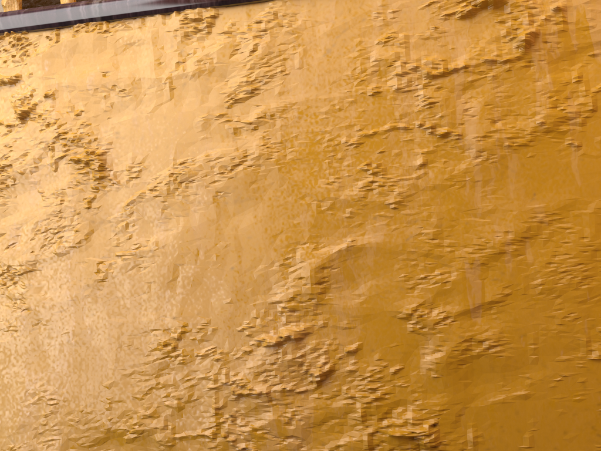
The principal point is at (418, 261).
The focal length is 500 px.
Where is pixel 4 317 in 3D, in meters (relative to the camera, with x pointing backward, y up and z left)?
(-1.04, -0.12, 0.87)

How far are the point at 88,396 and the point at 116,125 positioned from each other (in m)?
0.56

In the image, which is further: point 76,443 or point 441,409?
point 76,443

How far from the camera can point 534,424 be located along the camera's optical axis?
0.94 meters

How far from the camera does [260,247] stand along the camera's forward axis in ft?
3.28

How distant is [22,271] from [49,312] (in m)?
0.10

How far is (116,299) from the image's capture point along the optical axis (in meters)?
1.02

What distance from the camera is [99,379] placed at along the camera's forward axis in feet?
3.35

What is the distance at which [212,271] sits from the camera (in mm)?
1007

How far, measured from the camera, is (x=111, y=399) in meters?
1.02

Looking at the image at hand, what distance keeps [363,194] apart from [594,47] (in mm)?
519

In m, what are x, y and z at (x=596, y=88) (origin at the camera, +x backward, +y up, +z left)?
(-0.95, 0.33, -0.33)

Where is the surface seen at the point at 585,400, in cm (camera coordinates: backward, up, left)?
(-94, -26, -31)

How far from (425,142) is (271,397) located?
1.90ft

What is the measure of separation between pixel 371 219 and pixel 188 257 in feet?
1.25

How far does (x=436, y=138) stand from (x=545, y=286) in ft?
1.17

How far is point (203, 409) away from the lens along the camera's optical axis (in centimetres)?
100

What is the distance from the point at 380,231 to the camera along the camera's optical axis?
0.98m

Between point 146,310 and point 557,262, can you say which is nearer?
point 557,262

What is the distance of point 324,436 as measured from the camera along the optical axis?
978 mm

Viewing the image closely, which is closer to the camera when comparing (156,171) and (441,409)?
(441,409)
